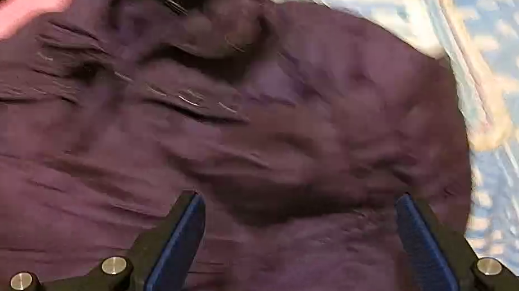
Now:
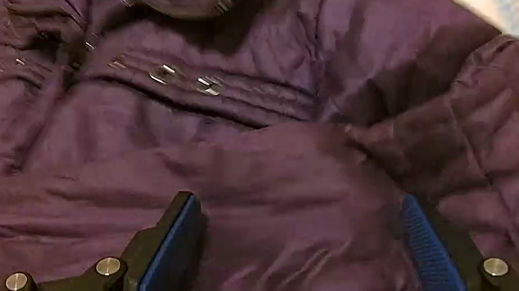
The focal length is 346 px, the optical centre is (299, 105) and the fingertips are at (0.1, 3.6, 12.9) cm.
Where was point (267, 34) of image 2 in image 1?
[264, 69]
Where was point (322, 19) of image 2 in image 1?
[302, 58]
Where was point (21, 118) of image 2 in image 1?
[66, 127]
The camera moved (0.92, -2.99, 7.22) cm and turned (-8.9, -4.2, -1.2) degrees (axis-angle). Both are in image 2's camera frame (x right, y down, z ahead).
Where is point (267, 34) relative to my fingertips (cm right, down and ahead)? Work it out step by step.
In image 1: (264, 69)
Lens distortion: small
With the camera's turn undone = (264, 69) rotated by (8.9, 4.2, 1.2) degrees = (290, 13)
Parallax in x = 290 - 267 = 23 px
Pixels from centre = 290 - 299 = -9 px
Depth = (focal length * move right - pixels from centre * move ahead) / parallax = (346 * 0.92 - (-9) * 7.22) / 23 = (318.32 - (-64.98)) / 23 = 383.3 / 23 = 16.7 cm
Right of the camera = (x - centre x) * depth / focal length = (267 - 299) * 16.7 / 346 = -1.5 cm
Down from the camera = (y - centre y) * depth / focal length = (34 - 105) * 16.7 / 346 = -3.4 cm
Offset = (right, down, depth) - fingertips = (-1.5, -3.4, 16.7) - (0.1, 3.6, 12.9) = (-1.6, -7.0, 3.8) cm
Between the fingers? no
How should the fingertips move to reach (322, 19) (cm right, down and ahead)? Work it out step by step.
In image 1: (302, 58)
Lens distortion: small
With the camera's turn undone = (302, 58) rotated by (8.9, 4.2, 1.2) degrees = (330, 2)
Parallax in y = 2 - 19 = -17 px
Pixels from centre = 2 - 105 = -103 px
Depth = (focal length * move down - pixels from centre * move ahead) / parallax = (346 * (-2.99) - (-103) * 7.22) / (-17) = (-1034.54 - (-743.66)) / (-17) = -290.88 / (-17) = 17.1 cm
Right of the camera = (x - centre x) * depth / focal length = (322 - 299) * 17.1 / 346 = 1.1 cm
Down from the camera = (y - centre y) * depth / focal length = (19 - 105) * 17.1 / 346 = -4.3 cm
Offset = (right, down, depth) - fingertips = (1.1, -4.3, 17.1) - (0.1, 3.6, 12.9) = (1.0, -7.9, 4.2) cm
Between the fingers? no
